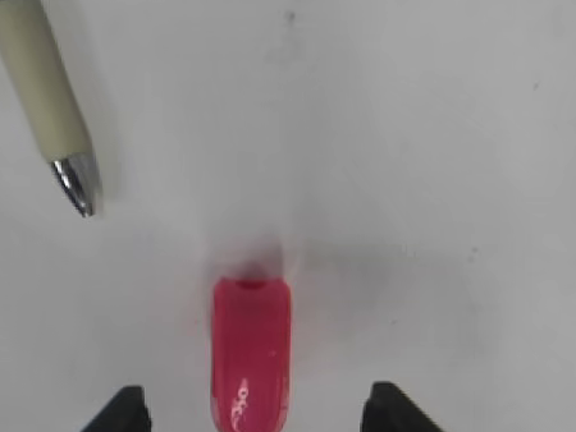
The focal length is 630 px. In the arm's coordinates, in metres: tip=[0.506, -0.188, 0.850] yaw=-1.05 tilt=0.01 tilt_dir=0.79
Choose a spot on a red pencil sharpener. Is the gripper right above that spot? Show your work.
Red pencil sharpener: at (252, 358)
Spot straight below the gripper: (250, 318)
Gap right in the image ~ 0.000 m
Gap up in the image ~ -0.007 m
Image right, in the arm's axes = (cos(yaw), sin(yaw)) = (cos(-1.05), sin(-1.05)) = (0.498, -0.867)
Image up, in the arm's axes = (-sin(yaw), cos(yaw)) = (0.867, 0.498)
Move = gap right * image right + gap up * image up = 0.000 * (0.498, -0.867) + (-0.007) * (0.867, 0.498) = (-0.006, -0.003) m
New position = tip + move = (0.506, -0.188) + (-0.006, -0.003) = (0.500, -0.191) m
Length of the move = sqrt((-0.006)**2 + (-0.003)**2) = 0.007 m
Lined up (within 0.02 m)? 0.007 < 0.02, so yes
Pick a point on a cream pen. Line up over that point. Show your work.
Cream pen: at (41, 91)
Spot straight below the gripper: (250, 318)
Gap right in the image ~ -0.050 m
Gap up in the image ~ 0.050 m
Image right, in the arm's axes = (cos(yaw), sin(yaw)) = (cos(-1.05), sin(-1.05)) = (0.498, -0.867)
Image up, in the arm's axes = (-sin(yaw), cos(yaw)) = (0.867, 0.498)
Move = gap right * image right + gap up * image up = -0.050 * (0.498, -0.867) + 0.050 * (0.867, 0.498) = (0.018, 0.068) m
New position = tip + move = (0.506, -0.188) + (0.018, 0.068) = (0.524, -0.120) m
Length of the move = sqrt(0.018**2 + 0.068**2) = 0.070 m
Lined up already (within 0.02 m)? 0.070 >= 0.02, so no
